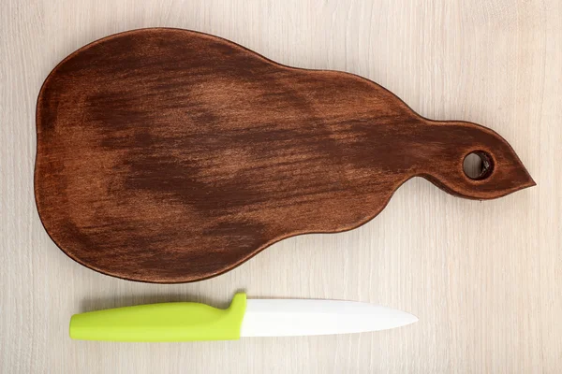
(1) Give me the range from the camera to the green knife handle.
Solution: 0.520 m
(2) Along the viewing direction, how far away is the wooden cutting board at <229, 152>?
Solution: 0.523 m
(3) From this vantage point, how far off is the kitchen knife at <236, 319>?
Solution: 0.527 m
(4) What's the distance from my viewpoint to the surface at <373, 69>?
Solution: 0.548 m
